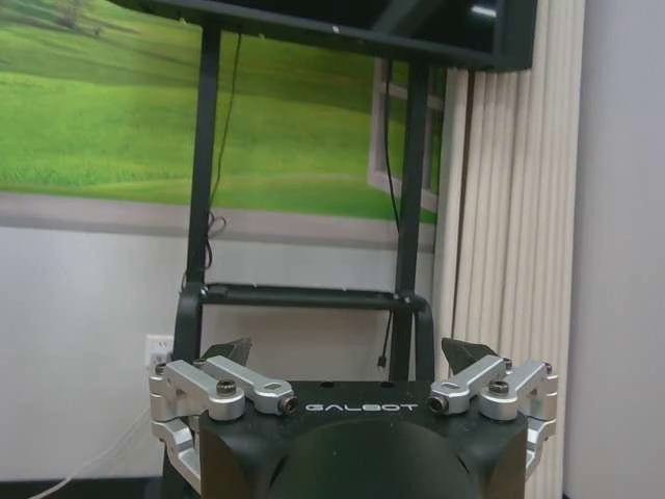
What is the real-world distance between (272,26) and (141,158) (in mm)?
463

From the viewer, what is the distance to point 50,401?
1010 mm

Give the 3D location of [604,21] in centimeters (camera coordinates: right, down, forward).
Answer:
(72.0, -60.5, 104.9)

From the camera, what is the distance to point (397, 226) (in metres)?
1.072

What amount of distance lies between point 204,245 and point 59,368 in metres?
0.506

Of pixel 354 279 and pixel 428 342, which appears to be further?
pixel 354 279

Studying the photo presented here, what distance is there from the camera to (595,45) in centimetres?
107.0

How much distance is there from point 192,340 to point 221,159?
0.487 meters

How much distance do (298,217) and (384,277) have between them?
294 millimetres

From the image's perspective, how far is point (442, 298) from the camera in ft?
3.411

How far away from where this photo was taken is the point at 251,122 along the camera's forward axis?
3.495 ft

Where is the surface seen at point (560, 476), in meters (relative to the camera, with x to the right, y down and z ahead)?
(0.629, 0.606, 1.089)

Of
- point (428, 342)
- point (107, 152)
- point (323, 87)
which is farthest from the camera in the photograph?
point (323, 87)

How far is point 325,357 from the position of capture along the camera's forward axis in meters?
1.127

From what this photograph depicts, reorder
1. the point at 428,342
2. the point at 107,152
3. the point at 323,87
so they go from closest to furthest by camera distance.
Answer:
the point at 428,342 < the point at 107,152 < the point at 323,87

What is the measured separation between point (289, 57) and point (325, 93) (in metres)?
0.132

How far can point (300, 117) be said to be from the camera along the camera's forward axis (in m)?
1.087

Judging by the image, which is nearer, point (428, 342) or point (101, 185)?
point (428, 342)

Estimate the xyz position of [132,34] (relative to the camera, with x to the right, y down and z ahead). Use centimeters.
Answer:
(-49.0, -54.7, 100.8)

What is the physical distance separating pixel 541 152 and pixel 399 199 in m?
0.384

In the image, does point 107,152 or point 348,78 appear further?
point 348,78

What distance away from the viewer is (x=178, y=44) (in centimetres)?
102.7

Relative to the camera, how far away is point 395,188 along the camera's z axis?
1141 mm
